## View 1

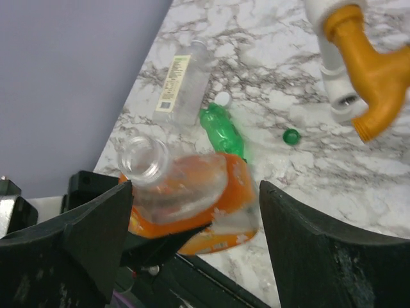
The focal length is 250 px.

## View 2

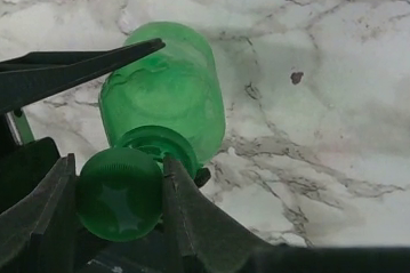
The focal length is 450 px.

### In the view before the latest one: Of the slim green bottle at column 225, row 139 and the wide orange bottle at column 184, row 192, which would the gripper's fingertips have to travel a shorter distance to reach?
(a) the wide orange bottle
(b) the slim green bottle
a

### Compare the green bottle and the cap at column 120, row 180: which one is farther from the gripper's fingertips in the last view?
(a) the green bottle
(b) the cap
a

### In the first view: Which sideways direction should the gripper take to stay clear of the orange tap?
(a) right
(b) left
b

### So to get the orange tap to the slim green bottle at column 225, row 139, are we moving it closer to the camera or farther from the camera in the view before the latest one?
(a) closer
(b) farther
b

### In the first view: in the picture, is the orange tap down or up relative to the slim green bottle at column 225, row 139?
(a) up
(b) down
a

